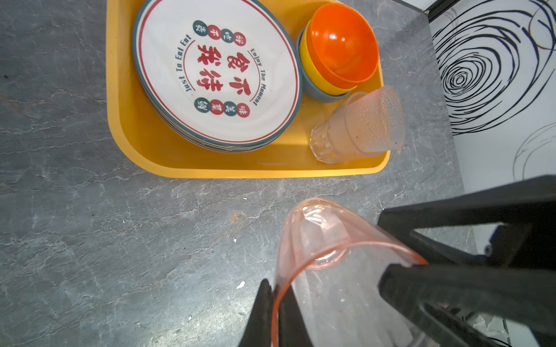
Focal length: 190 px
Given 90 cm, is the spot at (474, 112) nearer the camera than that?
Options: No | Yes
Yes
So how far is the spot at (474, 112) from the spot at (276, 29)?
Options: 89.9 cm | 61.6 cm | 131.2 cm
61.6 cm
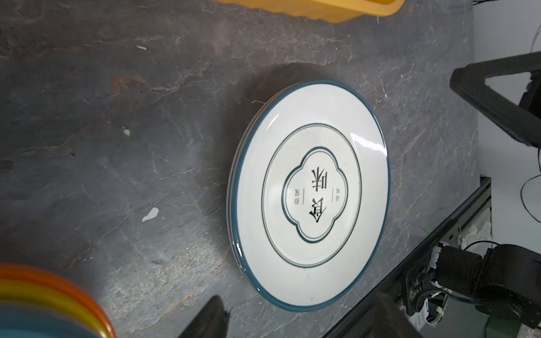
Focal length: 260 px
Given 7 cm, is the spot at (24, 83) nearer the camera than that?
Options: Yes | No
No
So how far is the spot at (531, 139) from the spot at (503, 146)?
Options: 89.9 cm | 51.0 cm
51.0 cm
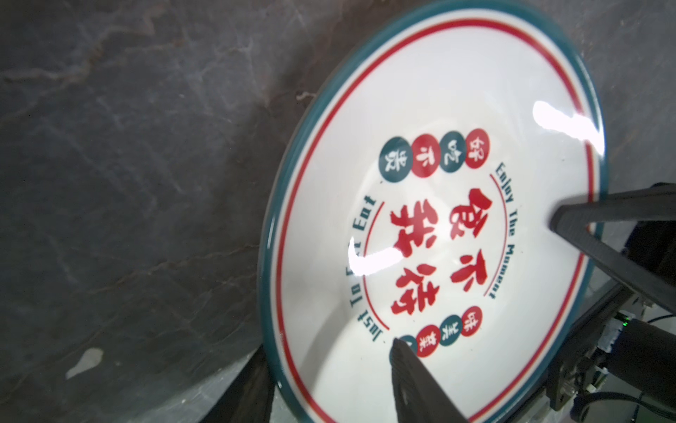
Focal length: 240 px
Given 6 cm, is the spot at (580, 221) nearer the camera than that?
Options: Yes | No
No
So how far is the spot at (288, 68) from the spot at (215, 208)?
Options: 5.4 cm | 8.7 cm
5.4 cm
